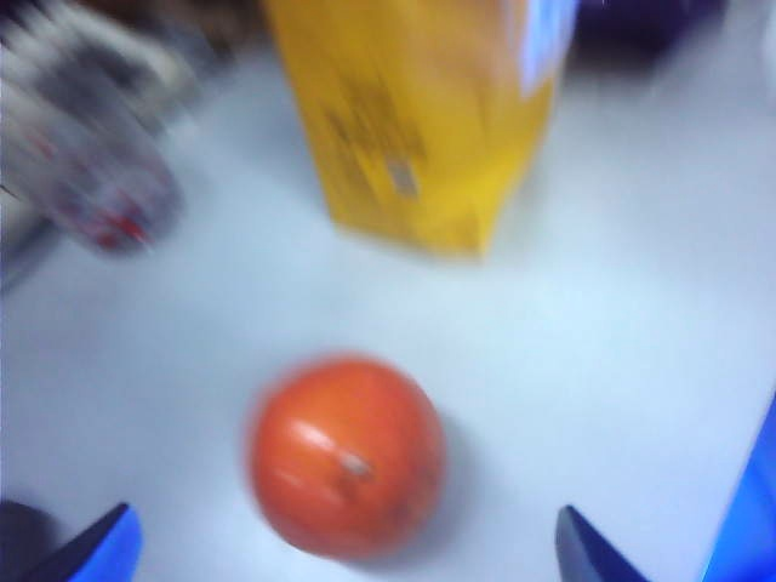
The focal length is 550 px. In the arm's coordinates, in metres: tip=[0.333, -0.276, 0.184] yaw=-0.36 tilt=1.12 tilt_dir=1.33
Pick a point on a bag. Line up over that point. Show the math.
Bag: pixel (418, 121)
Where the gripper would land: below the image
Gap right in the image ≈ 0.005 m
Gap up in the image ≈ 0.161 m
Image right, in the arm's axes = (cos(yaw), sin(yaw)) = (cos(-0.36), sin(-0.36)) = (0.936, -0.352)
Image up, in the arm's axes = (-sin(yaw), cos(yaw)) = (0.352, 0.936)
Move = gap right × image right + gap up × image up = 0.005 × (0.936, -0.352) + 0.161 × (0.352, 0.936) = (0.061, 0.149) m
Target = tip + move = (0.333, -0.276) + (0.061, 0.149) = (0.394, -0.127) m
Distance to move = √(0.061² + 0.149²) = 0.161 m
Lined up before the move (within 0.02 m)? 0.161 ≥ 0.02, so no
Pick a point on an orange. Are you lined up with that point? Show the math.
Orange: pixel (346, 455)
Where the gripper would land: below the image
Gap right in the image ≈ -0.026 m
Gap up in the image ≈ 0.036 m
Image right, in the arm's axes = (cos(yaw), sin(yaw)) = (cos(-0.36), sin(-0.36)) = (0.936, -0.352)
Image up, in the arm's axes = (-sin(yaw), cos(yaw)) = (0.352, 0.936)
Move = gap right × image right + gap up × image up = -0.026 × (0.936, -0.352) + 0.036 × (0.352, 0.936) = (-0.012, 0.043) m
Target = tip + move = (0.333, -0.276) + (-0.012, 0.043) = (0.321, -0.233) m
Distance to move = √((-0.012)² + 0.043²) = 0.045 m
Lined up (within 0.02 m)? 0.045 ≥ 0.02, so no
